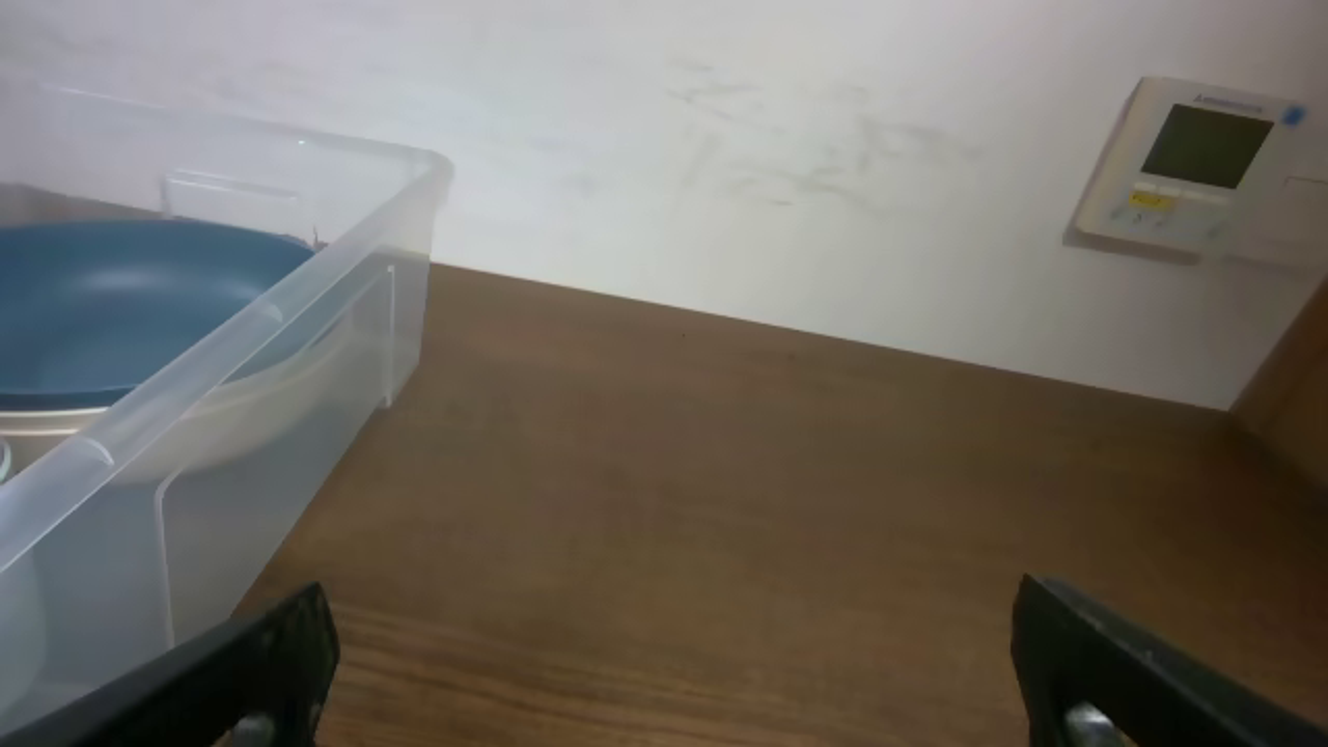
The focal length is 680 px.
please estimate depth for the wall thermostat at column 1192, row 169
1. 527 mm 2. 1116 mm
1
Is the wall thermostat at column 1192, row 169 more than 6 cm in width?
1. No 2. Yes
2
